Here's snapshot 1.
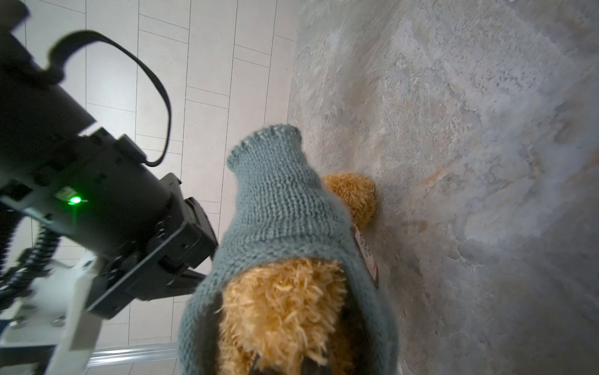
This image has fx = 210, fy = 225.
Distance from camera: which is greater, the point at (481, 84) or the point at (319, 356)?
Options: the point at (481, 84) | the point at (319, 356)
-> the point at (481, 84)
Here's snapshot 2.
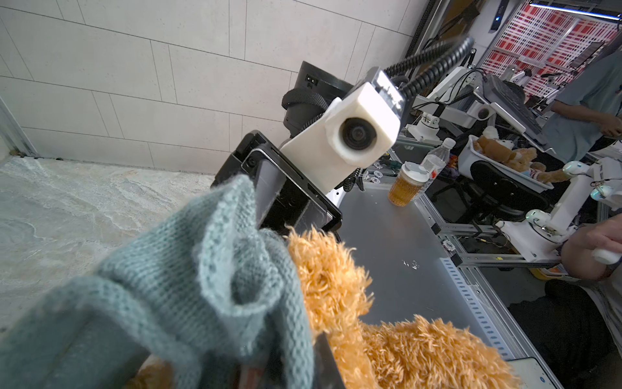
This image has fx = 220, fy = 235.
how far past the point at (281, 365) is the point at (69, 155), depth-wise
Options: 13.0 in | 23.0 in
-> 23.0 in
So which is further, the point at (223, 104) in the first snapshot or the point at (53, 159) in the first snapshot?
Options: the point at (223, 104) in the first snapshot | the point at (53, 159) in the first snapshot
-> the point at (223, 104) in the first snapshot
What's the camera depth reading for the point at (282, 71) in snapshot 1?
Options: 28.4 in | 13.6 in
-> 28.4 in
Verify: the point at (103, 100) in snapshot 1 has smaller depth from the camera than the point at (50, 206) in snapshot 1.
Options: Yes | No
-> No
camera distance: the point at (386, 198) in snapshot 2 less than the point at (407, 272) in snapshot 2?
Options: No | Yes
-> No
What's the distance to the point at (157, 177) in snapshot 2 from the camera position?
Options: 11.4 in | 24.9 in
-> 24.9 in
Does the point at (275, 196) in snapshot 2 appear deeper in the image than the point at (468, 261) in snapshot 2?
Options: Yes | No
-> No
